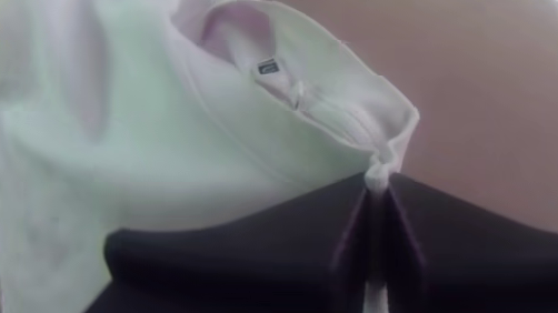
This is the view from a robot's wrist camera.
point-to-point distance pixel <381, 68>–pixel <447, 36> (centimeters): 5.7
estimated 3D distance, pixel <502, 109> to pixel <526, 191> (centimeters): 6.0
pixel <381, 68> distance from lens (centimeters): 25.2
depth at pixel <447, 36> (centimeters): 24.9
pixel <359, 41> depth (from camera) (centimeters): 26.2
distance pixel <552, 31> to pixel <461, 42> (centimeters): 8.2
